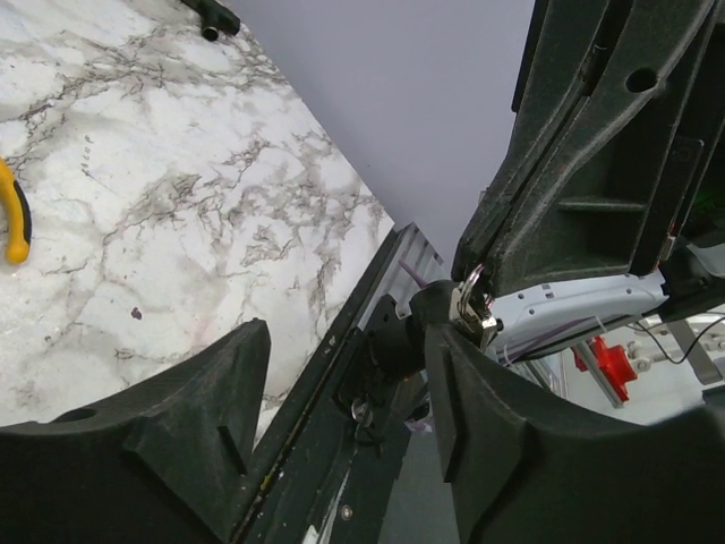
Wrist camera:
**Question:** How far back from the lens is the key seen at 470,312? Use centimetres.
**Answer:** Looks like 12.1 cm.

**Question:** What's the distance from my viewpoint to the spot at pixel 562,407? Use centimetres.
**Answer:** Maybe 7.9 cm.

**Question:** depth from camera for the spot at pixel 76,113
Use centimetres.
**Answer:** Roughly 36.4 cm.

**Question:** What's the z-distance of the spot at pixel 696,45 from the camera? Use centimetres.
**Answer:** Depth: 14.0 cm.

